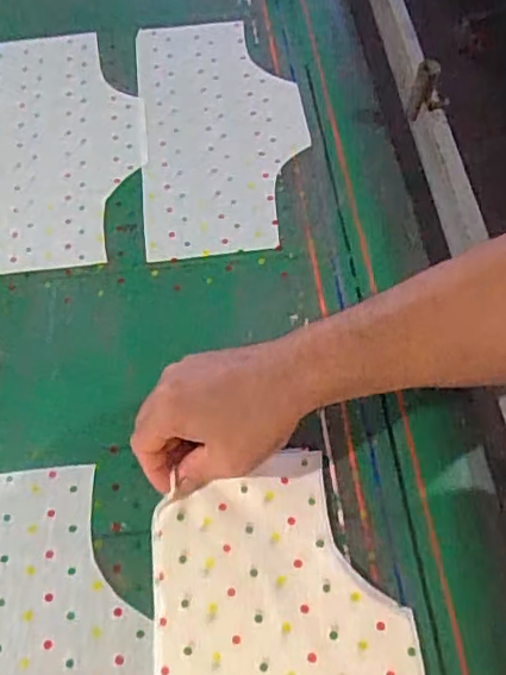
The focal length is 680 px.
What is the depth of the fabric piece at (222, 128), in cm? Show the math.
Edge pixels: (222, 22), (222, 254)
Physical span ≈ 23.4 cm
Apparent span = 254 − 22 = 232 px
Depth = focal length × physical span ÷ apparent span = 680 × 23.4 ÷ 232 = 68.6 cm
